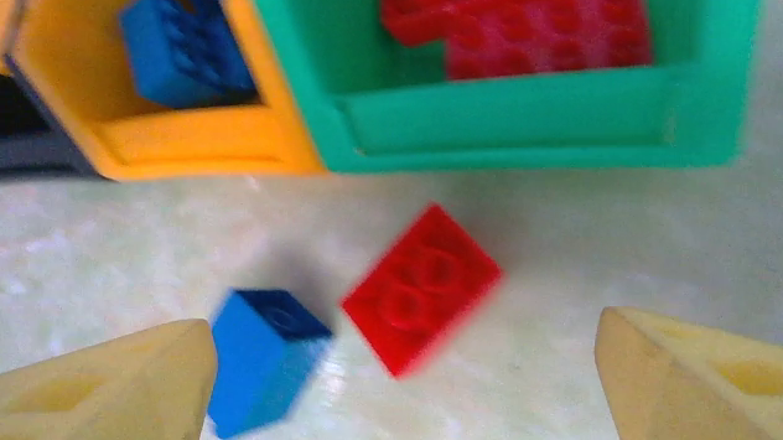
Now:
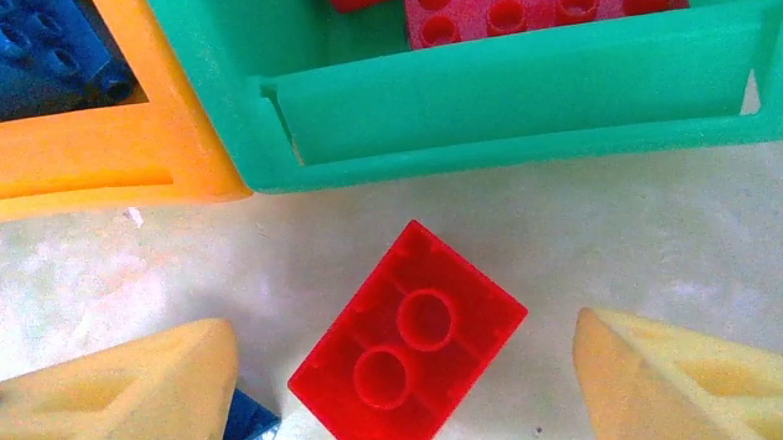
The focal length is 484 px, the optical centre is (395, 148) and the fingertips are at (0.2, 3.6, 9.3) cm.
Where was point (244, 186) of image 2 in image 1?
[323, 167]
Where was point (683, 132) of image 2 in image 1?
[628, 153]
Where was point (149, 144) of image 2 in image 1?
[265, 135]
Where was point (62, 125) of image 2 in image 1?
[211, 118]
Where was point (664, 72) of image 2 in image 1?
[612, 111]
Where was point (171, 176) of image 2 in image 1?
[278, 157]
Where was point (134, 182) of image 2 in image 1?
[254, 159]
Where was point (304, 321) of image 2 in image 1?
[357, 265]
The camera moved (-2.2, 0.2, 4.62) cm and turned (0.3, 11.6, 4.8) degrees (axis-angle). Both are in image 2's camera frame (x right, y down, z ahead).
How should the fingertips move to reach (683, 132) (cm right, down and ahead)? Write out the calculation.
In image 1: (628, 153)
Lens distortion: small
Corrected for the turn = (628, 153) rotated by (-0.3, -11.6, -4.8) degrees = (516, 141)
Parallax in x = 516 - 683 = -167 px
Pixels from centre = 516 - 395 = 121 px
Depth = (focal length * move right - pixels from centre * move ahead) / parallax = (484 * (-2.2) - 121 * 4.62) / (-167) = (-1064.8 - 559.02) / (-167) = -1623.82 / (-167) = 9.7 cm
Right of the camera = (x - centre x) * depth / focal length = (683 - 395) * 9.7 / 484 = 5.8 cm
Down from the camera = (y - centre y) * depth / focal length = (132 - 148) * 9.7 / 484 = -0.3 cm
Offset = (right, down, depth) - fingertips = (5.8, -0.3, 9.7) - (0.2, 3.6, 9.3) = (5.6, -3.9, 0.4) cm
Would the fingertips close on that exact spot? no
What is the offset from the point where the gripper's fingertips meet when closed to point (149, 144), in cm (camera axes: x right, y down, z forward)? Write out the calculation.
In image 1: (265, 135)
Lens distortion: small
Corrected for the turn = (265, 135) rotated by (-0.3, -11.6, -4.8) degrees = (152, 153)
Parallax in y = 153 - 144 = 9 px, too small to triangulate
Depth by eye: about 11.0 cm
Right of the camera = (x - centre x) * depth / focal length = (149 - 395) * 11.0 / 484 = -5.6 cm
Down from the camera = (y - centre y) * depth / focal length = (144 - 148) * 11.0 / 484 = -0.1 cm
Offset = (right, down, depth) - fingertips = (-5.6, -0.1, 11.0) - (0.2, 3.6, 9.3) = (-5.8, -3.7, 1.7) cm
Would the fingertips close on that exact spot? no
